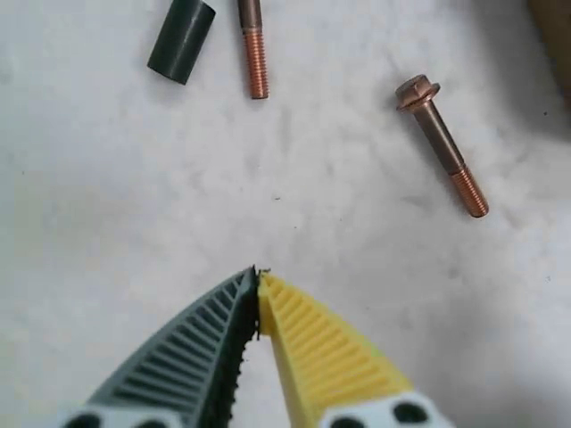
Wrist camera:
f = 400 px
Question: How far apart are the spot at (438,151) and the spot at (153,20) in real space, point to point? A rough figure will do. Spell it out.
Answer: fourteen centimetres

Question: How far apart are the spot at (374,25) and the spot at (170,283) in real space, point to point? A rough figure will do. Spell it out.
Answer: sixteen centimetres

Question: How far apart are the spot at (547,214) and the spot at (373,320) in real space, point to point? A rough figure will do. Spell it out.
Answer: ten centimetres

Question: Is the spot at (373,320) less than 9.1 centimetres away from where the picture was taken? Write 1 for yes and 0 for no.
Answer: 0

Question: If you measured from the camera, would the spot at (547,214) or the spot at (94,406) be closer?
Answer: the spot at (94,406)

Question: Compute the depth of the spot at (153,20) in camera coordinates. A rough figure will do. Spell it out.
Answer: nineteen centimetres

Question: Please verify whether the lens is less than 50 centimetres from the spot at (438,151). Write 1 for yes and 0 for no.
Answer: 1

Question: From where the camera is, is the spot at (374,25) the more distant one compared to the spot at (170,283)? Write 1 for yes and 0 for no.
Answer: 0

